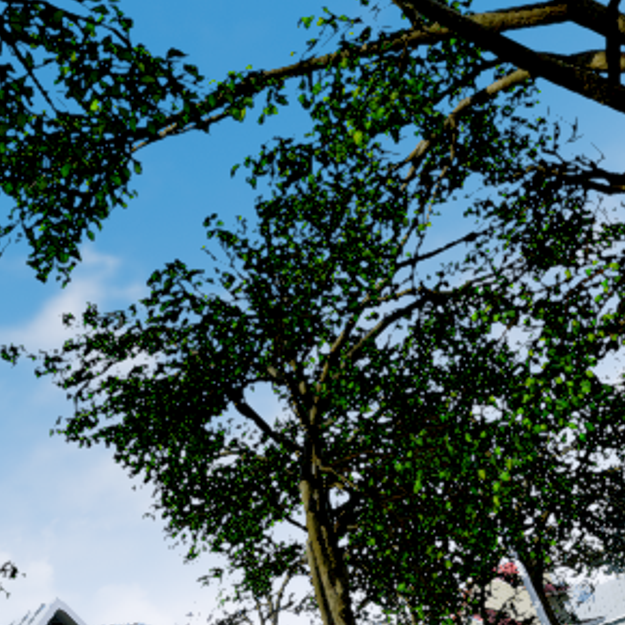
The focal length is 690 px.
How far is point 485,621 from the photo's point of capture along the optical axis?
3498 centimetres

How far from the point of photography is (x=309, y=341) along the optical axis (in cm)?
1118

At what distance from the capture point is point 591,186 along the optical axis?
7715mm

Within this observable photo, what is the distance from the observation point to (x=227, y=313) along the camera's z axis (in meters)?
9.91

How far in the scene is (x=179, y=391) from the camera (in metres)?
15.5

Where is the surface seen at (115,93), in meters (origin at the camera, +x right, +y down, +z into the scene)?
(-1.63, -1.80, 5.87)

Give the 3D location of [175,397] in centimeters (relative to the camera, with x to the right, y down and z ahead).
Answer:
(-298, 191, 1524)

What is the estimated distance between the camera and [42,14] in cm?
543

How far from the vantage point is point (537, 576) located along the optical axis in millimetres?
25261

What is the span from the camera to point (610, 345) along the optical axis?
29.8 ft

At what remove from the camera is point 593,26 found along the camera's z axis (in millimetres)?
8705

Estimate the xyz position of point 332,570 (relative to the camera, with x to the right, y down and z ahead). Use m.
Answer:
(0.48, 5.70, 14.98)
